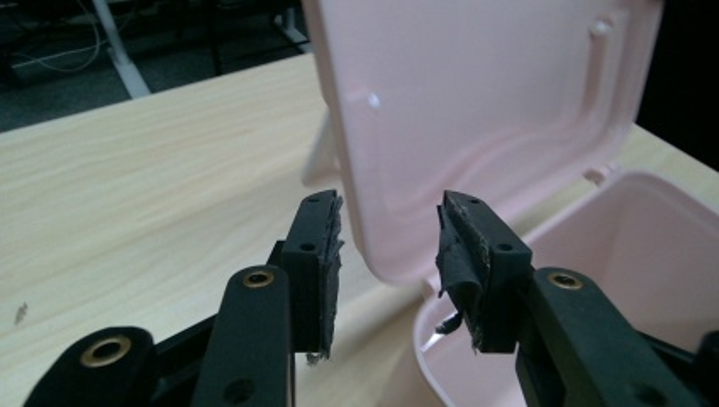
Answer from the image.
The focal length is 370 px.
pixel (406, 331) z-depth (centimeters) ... 28.4
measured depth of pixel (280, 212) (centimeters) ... 34.3
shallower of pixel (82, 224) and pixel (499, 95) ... pixel (499, 95)
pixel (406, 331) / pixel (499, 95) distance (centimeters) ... 18.3
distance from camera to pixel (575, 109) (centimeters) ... 23.9
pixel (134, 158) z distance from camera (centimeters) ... 36.4
